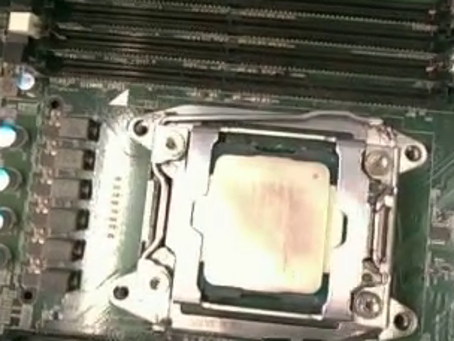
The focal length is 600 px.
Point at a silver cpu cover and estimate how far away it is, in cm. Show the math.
Pixel: (269, 244)
Opposite edges: (259, 337), (273, 112)
Span in pixels = √((273 - 259)² + (337 - 112)²) = 225 px
Real span ≈ 7.5 cm
Depth = focal length · real span / span in pixels = 600 · 7.5 / 225 = 20.0 cm
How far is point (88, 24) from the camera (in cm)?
21.0
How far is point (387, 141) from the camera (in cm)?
20.0
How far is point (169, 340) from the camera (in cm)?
19.6
